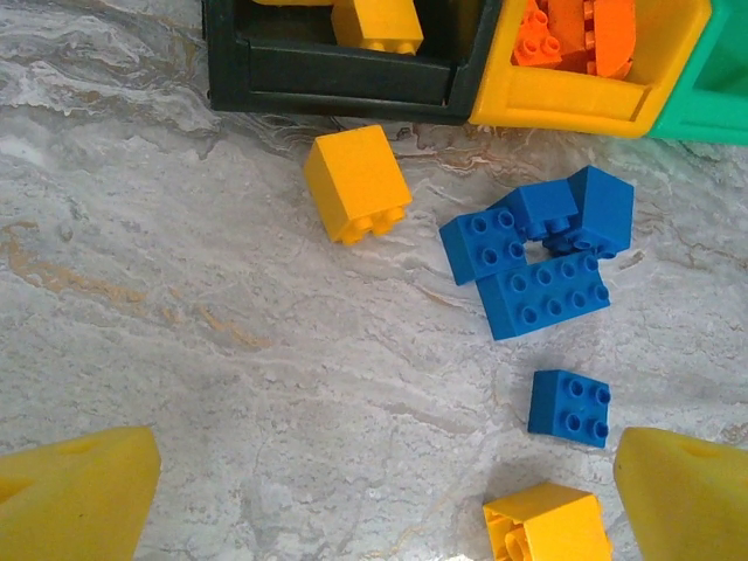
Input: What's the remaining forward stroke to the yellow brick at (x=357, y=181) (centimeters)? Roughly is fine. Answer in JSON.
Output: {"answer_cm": 12}
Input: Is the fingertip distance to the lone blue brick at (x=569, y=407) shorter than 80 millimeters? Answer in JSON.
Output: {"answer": false}
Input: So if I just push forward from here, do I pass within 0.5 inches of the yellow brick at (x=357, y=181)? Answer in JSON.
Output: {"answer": false}
